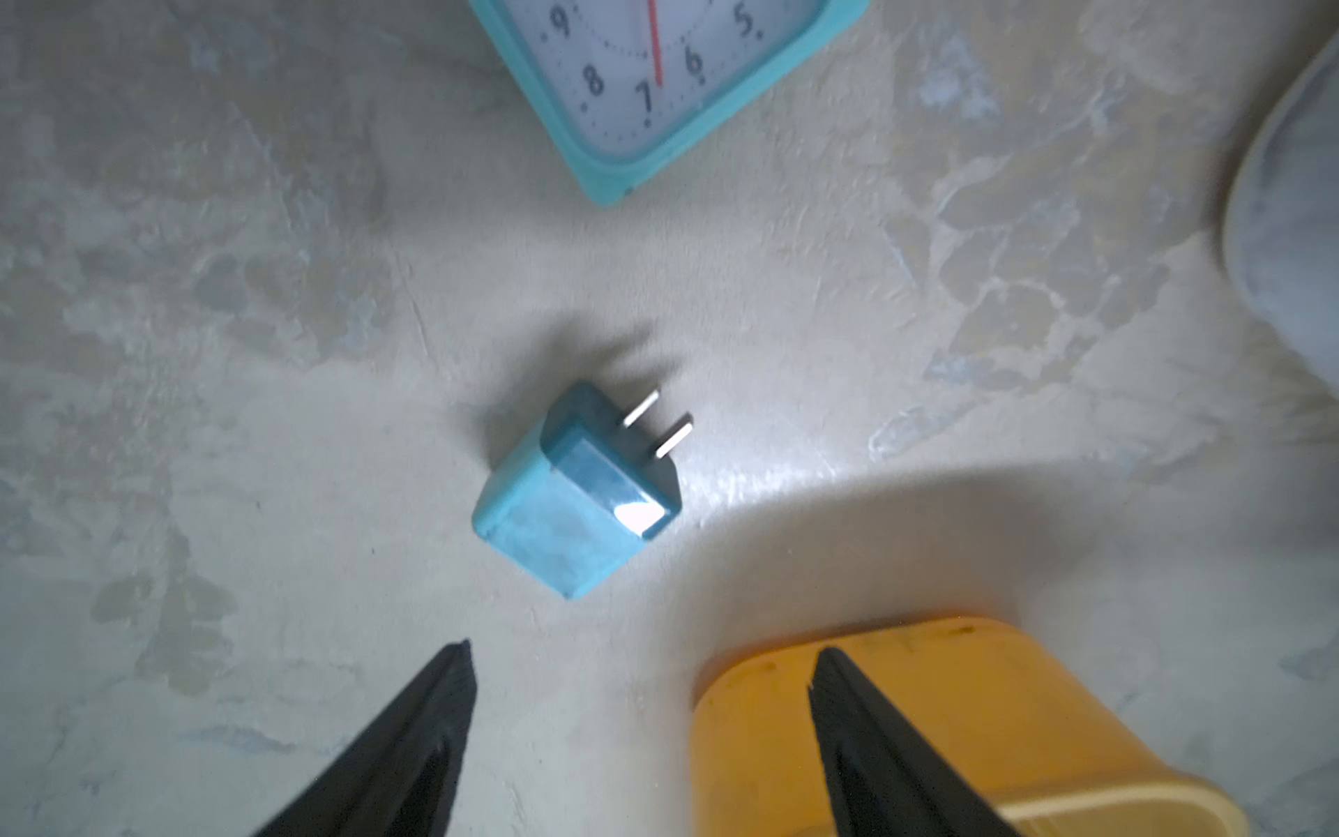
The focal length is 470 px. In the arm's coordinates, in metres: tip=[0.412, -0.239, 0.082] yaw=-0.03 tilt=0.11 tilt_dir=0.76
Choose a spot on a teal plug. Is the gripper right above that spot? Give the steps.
Teal plug: at (579, 498)
Going straight down, the gripper lands at: (644, 560)
Gap right in the picture ≈ -0.017 m
Gap up in the picture ≈ 0.019 m
Picture right, in the arm's axes = (cos(yaw), sin(yaw)) = (cos(-0.03), sin(-0.03)) = (1.000, -0.030)
Picture up, in the arm's axes = (-sin(yaw), cos(yaw)) = (0.030, 1.000)
Move = gap right × picture right + gap up × picture up = -0.017 × (1.000, -0.030) + 0.019 × (0.030, 1.000) = (-0.016, 0.020) m
Goal = tip + move = (0.412, -0.239) + (-0.016, 0.020) = (0.396, -0.219) m
Length of the move = √((-0.016)² + 0.020²) = 0.026 m
Lined up (within 0.02 m)? 0.026 ≥ 0.02, so no
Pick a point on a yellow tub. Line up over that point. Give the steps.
Yellow tub: at (1043, 751)
Going straight down, the gripper lands at: (644, 560)
Gap right in the picture ≈ 0.110 m
Gap up in the picture ≈ -0.050 m
Picture right, in the arm's axes = (cos(yaw), sin(yaw)) = (cos(-0.03), sin(-0.03)) = (1.000, -0.030)
Picture up, in the arm's axes = (-sin(yaw), cos(yaw)) = (0.030, 1.000)
Move = gap right × picture right + gap up × picture up = 0.110 × (1.000, -0.030) + (-0.050) × (0.030, 1.000) = (0.108, -0.053) m
Goal = tip + move = (0.412, -0.239) + (0.108, -0.053) = (0.520, -0.292) m
Length of the move = √(0.108² + (-0.053)²) = 0.120 m
Lined up before the move (within 0.02 m)? 0.120 ≥ 0.02, so no
